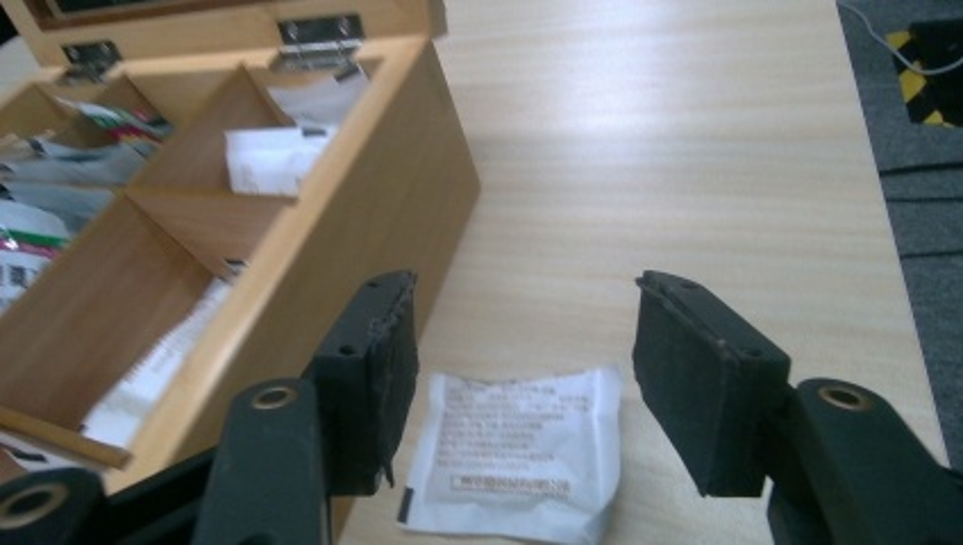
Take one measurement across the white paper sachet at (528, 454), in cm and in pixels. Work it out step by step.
Physical span ≈ 6.4 cm
Opposite edges: (416, 452), (618, 457)
Span in the image = √((618 - 416)² + (457 - 452)²) = 202 px
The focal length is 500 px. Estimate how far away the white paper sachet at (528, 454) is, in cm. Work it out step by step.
Distance from the camera = focal length · physical span / span in the image = 500 · 6.4 / 202 = 15.8 cm
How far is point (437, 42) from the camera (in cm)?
32.4
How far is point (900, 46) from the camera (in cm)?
113.3
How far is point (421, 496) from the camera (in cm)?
15.4
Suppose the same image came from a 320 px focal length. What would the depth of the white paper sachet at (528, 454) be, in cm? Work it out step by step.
Distance from the camera = focal length · physical span / span in the image = 320 · 6.4 / 202 = 10.1 cm
